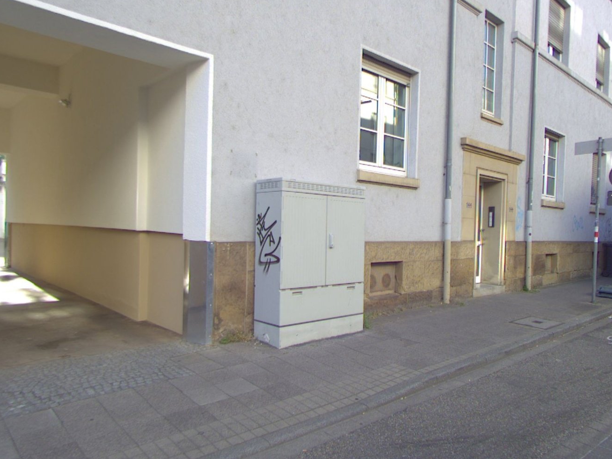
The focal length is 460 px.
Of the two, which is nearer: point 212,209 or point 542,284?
point 212,209

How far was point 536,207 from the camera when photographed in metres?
11.0

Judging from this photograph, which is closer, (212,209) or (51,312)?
(212,209)

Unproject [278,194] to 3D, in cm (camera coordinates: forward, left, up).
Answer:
(520, 30, 38)

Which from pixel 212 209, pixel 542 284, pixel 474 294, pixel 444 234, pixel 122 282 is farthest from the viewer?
pixel 542 284

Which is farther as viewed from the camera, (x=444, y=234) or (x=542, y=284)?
(x=542, y=284)

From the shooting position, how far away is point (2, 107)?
12.6m

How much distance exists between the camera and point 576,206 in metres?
12.8

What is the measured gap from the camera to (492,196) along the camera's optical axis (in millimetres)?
10054

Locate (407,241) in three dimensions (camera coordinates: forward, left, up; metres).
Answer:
(7.49, -1.66, -0.19)

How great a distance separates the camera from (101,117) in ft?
24.0

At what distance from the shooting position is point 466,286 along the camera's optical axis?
880 centimetres

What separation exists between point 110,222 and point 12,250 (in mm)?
7746

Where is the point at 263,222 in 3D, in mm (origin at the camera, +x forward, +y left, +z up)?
(5438, 488, 82)

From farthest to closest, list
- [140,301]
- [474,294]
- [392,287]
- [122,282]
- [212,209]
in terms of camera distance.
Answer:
[474,294] > [392,287] > [122,282] > [140,301] > [212,209]

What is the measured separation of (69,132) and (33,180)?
2843 mm

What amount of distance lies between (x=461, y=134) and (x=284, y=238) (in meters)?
5.00

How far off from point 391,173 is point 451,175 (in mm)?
1633

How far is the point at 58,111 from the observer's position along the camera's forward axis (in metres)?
9.12

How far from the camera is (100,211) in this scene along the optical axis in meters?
7.36

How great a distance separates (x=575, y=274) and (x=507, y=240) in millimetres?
4349

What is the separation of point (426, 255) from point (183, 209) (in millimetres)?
4325

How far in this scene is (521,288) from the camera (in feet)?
34.0
